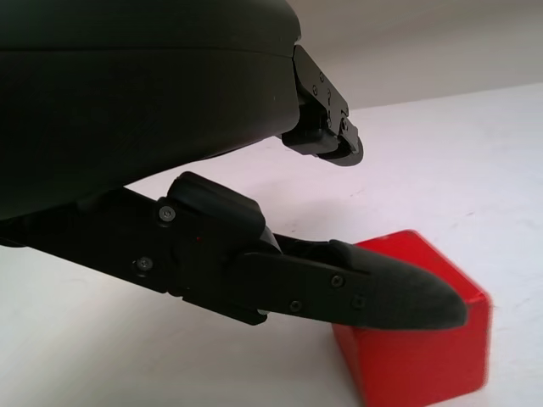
**Question:** Seen from the camera, which is farther off, pixel [383, 29] or pixel [240, 333]?
**Answer:** Pixel [383, 29].

**Question:** What's the depth to pixel [513, 196]?
**Answer:** 23.1 cm.

**Question:** distance camera pixel [219, 342]
**Answer:** 18.7 cm.

**Question:** What's the depth of pixel [471, 170] in this frame?
**Answer:** 27.5 cm.

**Question:** Which is closer: pixel [357, 58], pixel [154, 214]?
**Answer:** Pixel [154, 214].

**Question:** So how far is pixel [154, 214] from pixel [383, 29]?
**Answer:** 48.7 cm.

